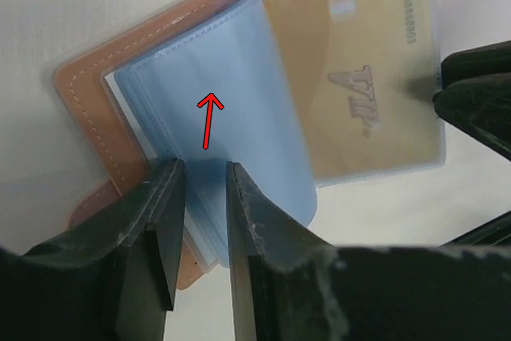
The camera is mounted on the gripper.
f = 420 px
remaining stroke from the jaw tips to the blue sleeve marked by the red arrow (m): 0.018
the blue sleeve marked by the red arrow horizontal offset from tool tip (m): right 0.003
